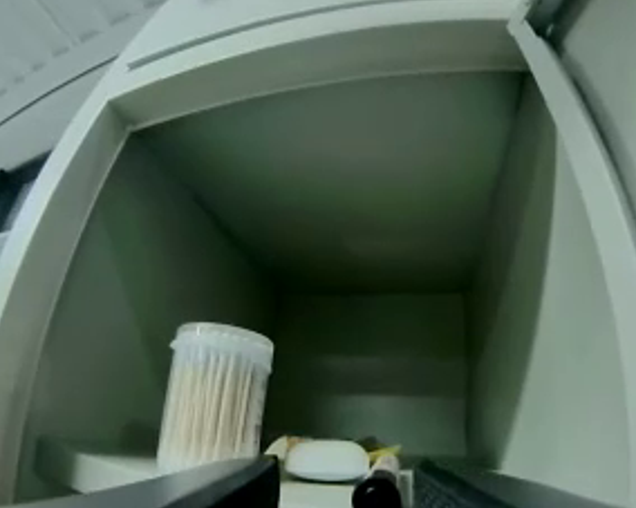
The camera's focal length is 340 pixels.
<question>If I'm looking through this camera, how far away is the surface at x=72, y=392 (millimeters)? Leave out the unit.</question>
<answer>189</answer>
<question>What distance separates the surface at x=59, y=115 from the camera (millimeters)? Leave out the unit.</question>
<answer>1781</answer>
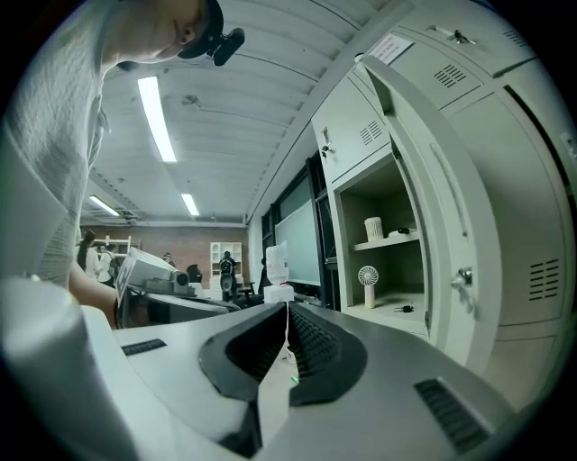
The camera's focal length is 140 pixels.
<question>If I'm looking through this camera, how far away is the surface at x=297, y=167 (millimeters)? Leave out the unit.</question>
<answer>2204</answer>
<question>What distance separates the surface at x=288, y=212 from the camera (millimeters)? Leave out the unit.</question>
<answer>2836</answer>
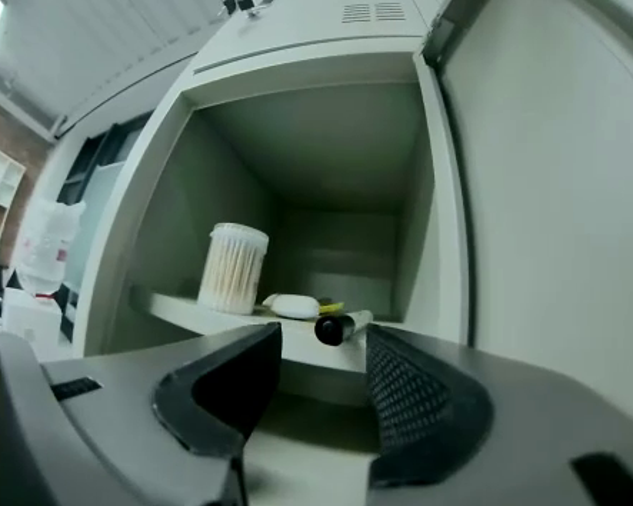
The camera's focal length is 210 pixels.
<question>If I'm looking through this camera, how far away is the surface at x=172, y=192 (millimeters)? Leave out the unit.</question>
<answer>232</answer>
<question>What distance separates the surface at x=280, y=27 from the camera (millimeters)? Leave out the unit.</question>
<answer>163</answer>
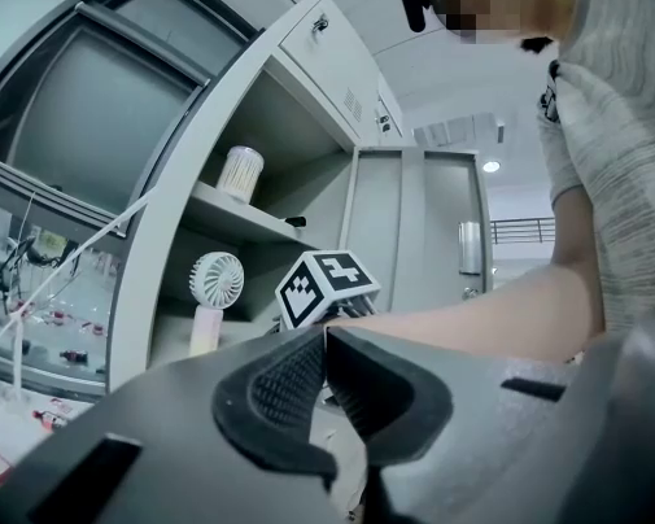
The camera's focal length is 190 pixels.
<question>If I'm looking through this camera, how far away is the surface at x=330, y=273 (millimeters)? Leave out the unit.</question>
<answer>190</answer>
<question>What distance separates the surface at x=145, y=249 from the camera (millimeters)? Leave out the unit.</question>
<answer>125</answer>
